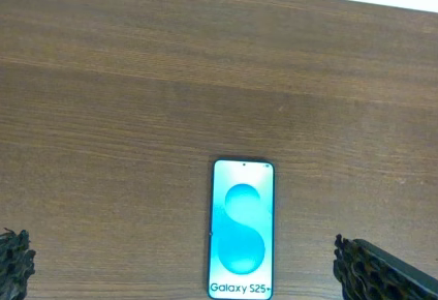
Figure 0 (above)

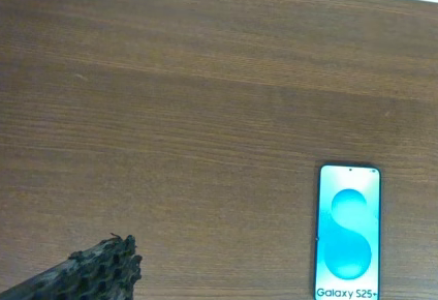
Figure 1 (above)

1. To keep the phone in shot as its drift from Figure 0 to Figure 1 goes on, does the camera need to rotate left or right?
right
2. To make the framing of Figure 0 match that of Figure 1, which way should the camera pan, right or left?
left
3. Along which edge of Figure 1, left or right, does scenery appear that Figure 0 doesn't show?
left
